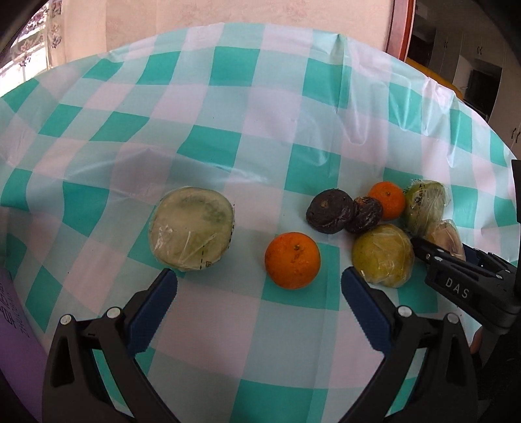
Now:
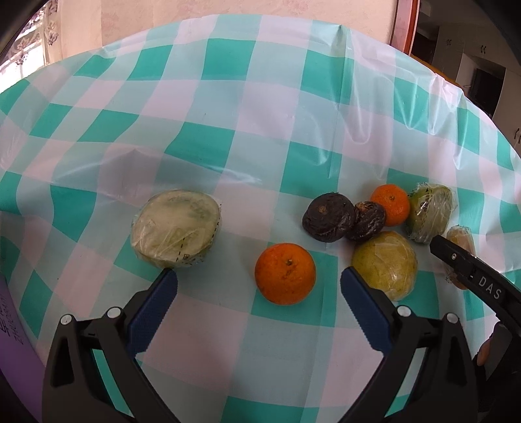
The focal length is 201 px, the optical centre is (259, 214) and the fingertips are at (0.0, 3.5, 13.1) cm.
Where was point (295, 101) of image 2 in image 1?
[298, 106]
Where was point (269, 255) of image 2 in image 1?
[278, 242]
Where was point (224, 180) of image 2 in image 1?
[232, 179]
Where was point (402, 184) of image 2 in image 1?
[398, 181]
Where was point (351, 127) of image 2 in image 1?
[349, 129]
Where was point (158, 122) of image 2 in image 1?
[168, 124]
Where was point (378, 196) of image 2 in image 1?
[375, 192]
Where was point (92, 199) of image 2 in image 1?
[104, 196]
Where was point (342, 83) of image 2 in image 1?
[340, 89]
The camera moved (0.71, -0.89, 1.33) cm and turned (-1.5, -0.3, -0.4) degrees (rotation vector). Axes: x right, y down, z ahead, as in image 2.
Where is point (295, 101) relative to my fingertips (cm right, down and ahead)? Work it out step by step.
In image 1: (298, 106)
Lens distortion: too large to triangulate
Estimated depth ≈ 17.9 cm
Right of the camera ≈ 3.7 cm
Down from the camera ≈ -11.4 cm
From the fingertips = (right, down, depth) − fingertips = (3.7, -11.4, 17.9) − (0.0, 3.5, 13.1) = (3.7, -14.9, 4.8) cm
Between the fingers? no
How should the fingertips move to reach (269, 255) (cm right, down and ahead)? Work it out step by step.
In image 1: (278, 242)
Lens distortion: small
With the camera's turn undone = (278, 242) rotated by (1.5, 0.3, 0.4) degrees = (279, 237)
Disparity in y = 237 − 255 = -18 px
Pixels from centre = 237 − 214 = 23 px
Depth = (focal length × move down − pixels from centre × move ahead) / disparity = (201 × (-0.89) − 23 × 1.33) / (-18) = (-178.89 − 30.59) / (-18) = -209.48 / (-18) = 11.6 cm
Right of the camera = (x − centre x) × depth / focal length = (269 − 259) × 11.6 / 201 = 0.6 cm
Down from the camera = (y − centre y) × depth / focal length = (255 − 214) × 11.6 / 201 = 2.4 cm
From the fingertips = (right, down, depth) − fingertips = (0.6, 2.4, 11.6) − (0.0, 3.5, 13.1) = (0.6, -1.1, -1.5) cm
Between the fingers? maybe
